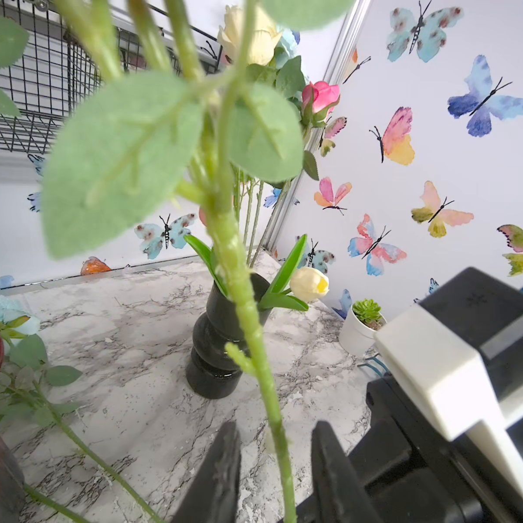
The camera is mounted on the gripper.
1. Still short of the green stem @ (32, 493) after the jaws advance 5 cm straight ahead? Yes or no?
Yes
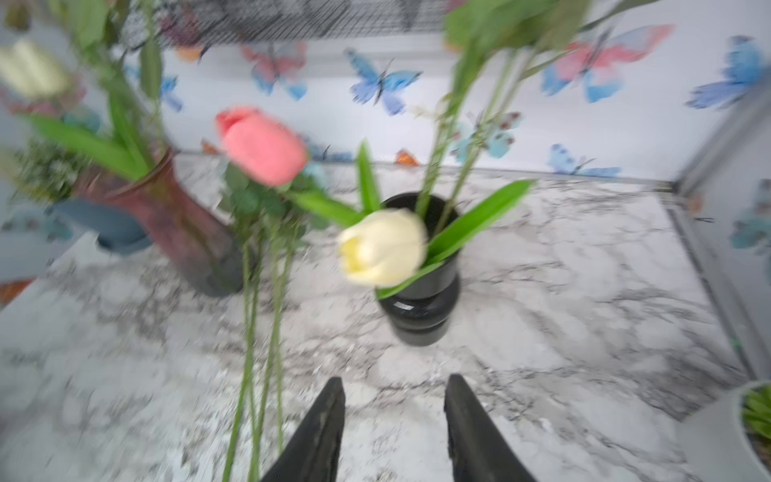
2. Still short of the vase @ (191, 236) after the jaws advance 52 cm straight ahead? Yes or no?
No
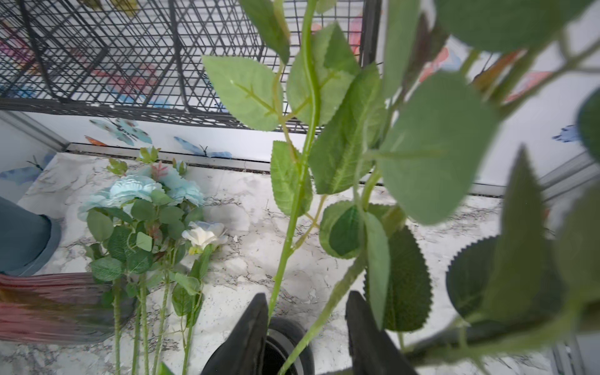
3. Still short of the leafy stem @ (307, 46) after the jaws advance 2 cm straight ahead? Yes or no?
Yes
